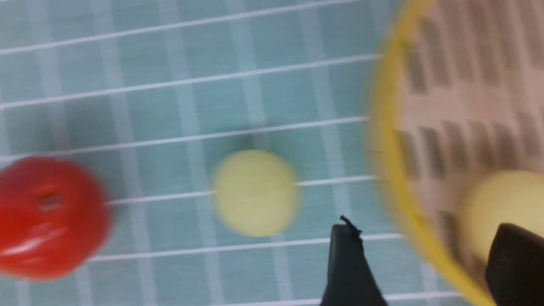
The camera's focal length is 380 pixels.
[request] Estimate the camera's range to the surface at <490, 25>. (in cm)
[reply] 22.1
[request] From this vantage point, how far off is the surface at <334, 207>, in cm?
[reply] 25.7
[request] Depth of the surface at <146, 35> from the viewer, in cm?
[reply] 27.0
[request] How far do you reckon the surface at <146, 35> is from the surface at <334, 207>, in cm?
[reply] 17.7
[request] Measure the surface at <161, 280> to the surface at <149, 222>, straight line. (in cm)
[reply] 4.1
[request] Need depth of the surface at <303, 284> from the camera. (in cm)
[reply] 25.8
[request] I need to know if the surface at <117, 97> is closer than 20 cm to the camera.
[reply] No
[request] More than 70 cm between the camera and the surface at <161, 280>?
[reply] No
